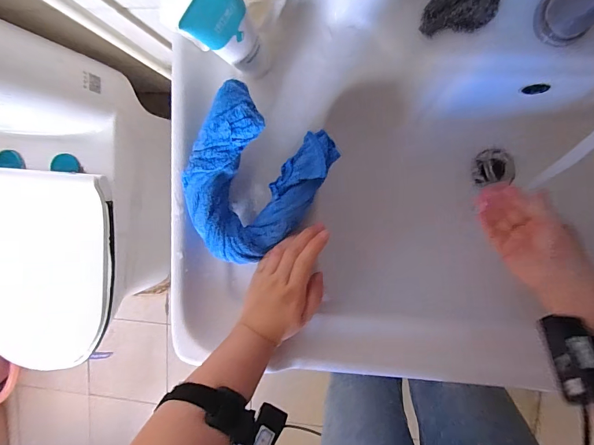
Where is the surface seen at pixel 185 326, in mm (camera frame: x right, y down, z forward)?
(-131, 123, 441)

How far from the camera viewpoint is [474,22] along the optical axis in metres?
0.379

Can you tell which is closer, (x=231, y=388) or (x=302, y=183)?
(x=231, y=388)

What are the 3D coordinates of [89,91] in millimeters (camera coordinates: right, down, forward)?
(-396, -250, 714)

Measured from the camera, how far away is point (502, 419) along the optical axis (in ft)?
1.811

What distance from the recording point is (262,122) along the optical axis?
365 millimetres

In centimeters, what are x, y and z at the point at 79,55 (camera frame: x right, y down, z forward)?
(-39.4, -30.3, 67.9)

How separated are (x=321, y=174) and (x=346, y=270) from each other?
0.156m

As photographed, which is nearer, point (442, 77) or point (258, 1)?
point (258, 1)

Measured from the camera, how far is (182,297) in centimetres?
43.7

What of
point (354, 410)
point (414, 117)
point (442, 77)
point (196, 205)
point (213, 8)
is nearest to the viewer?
point (213, 8)

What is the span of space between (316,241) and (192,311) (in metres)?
0.177

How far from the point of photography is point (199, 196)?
397 mm

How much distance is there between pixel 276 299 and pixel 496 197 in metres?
0.307

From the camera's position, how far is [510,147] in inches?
20.70

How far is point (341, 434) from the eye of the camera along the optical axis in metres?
0.588

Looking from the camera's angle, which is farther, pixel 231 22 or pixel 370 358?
pixel 370 358

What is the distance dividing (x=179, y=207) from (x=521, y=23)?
1.388ft

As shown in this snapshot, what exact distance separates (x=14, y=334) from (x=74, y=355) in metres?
0.157

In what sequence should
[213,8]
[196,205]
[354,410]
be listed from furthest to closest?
1. [354,410]
2. [196,205]
3. [213,8]

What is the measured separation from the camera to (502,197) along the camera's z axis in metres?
0.469

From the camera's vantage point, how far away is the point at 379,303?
490mm

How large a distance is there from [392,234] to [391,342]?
143 mm
